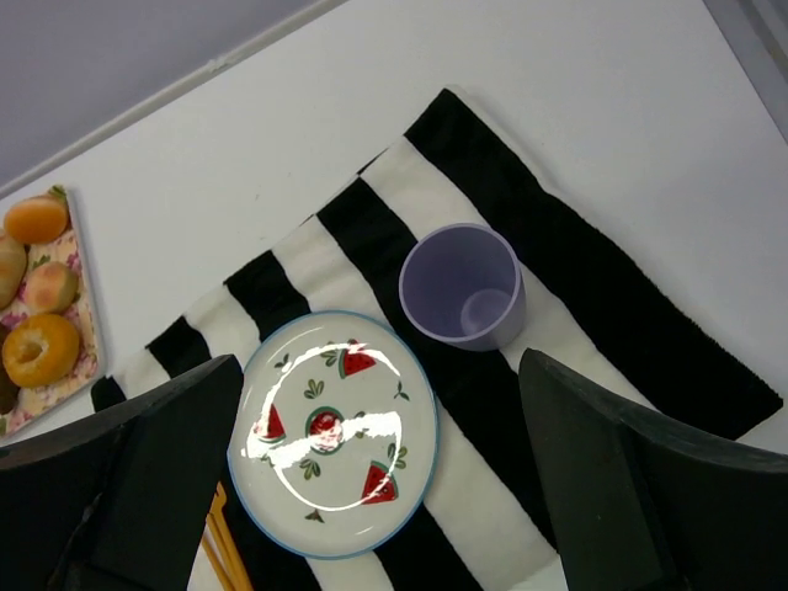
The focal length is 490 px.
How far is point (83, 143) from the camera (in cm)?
68.1
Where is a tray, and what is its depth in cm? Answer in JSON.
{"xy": [67, 249], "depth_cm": 62.7}
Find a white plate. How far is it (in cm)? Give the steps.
Pixel: (333, 454)
Endpoints: (310, 557), (361, 317)
Size in pixels = √((361 − 310)² + (557 − 317)²) = 245 px
Real size ≈ 20.3 cm
Distance = focal length × real size ÷ size in pixels = 490 × 20.3 ÷ 245 = 40.6 cm
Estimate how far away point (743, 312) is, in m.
0.335
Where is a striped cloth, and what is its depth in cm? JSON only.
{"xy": [480, 532], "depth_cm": 35.9}
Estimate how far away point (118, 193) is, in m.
0.623
